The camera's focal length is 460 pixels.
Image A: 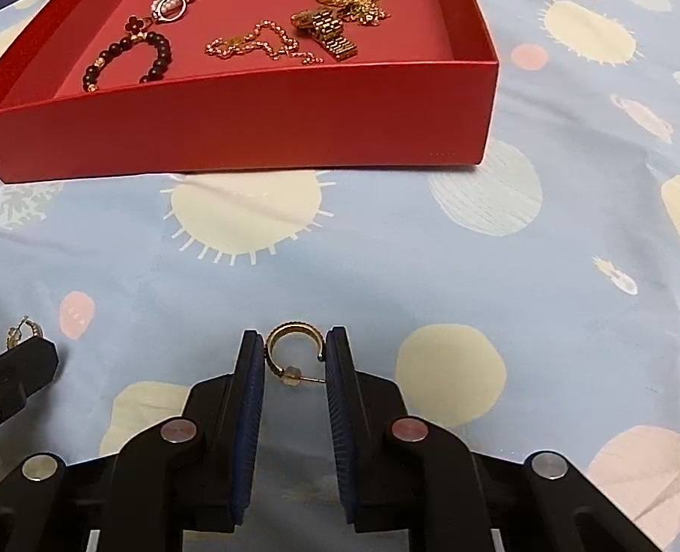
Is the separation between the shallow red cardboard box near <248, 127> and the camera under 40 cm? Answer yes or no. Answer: Yes.
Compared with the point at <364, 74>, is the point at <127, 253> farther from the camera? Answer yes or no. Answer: Yes.
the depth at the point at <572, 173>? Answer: 17.4 cm or so.
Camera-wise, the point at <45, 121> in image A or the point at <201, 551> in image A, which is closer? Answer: The point at <201, 551> in image A, by the look of it.
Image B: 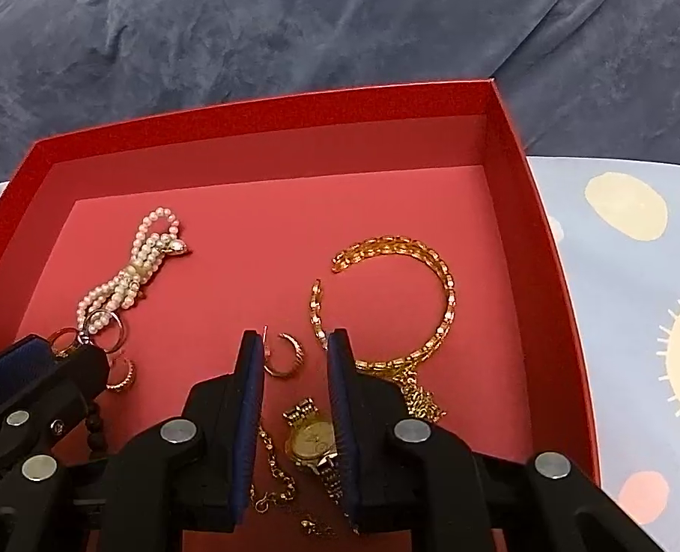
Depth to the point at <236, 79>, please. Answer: Maybe 60.1 cm.
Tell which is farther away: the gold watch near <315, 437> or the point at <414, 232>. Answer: The point at <414, 232> is the farther one.
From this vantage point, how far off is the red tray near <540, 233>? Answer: About 13.7 cm from the camera.
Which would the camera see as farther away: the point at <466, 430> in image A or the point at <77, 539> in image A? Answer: The point at <466, 430> in image A is the farther one.
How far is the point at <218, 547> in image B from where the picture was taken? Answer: I'd estimate 13.7 cm.
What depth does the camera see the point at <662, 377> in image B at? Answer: It's 15.0 cm away.
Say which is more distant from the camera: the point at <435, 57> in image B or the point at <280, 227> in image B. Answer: The point at <435, 57> in image B is further.
